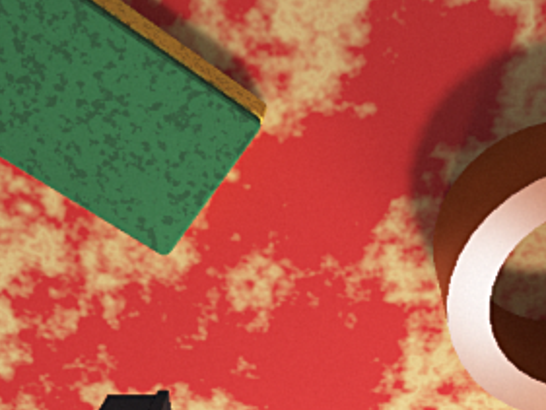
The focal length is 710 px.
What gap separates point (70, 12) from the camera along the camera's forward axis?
0.789 feet

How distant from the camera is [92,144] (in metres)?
0.258

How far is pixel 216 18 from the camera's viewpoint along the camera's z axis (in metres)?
0.262

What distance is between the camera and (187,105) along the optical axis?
0.249 m

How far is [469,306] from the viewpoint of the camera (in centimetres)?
24.3

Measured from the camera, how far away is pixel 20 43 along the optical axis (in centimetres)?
24.6

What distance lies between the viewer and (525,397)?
0.842ft
